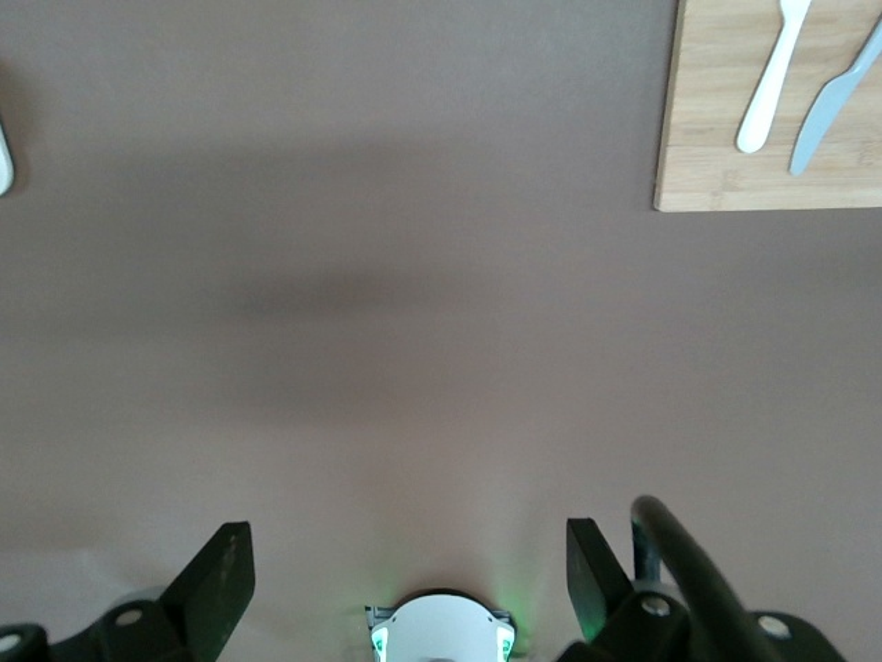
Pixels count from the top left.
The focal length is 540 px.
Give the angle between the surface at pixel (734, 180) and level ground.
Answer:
1°.
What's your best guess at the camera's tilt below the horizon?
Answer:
66°.
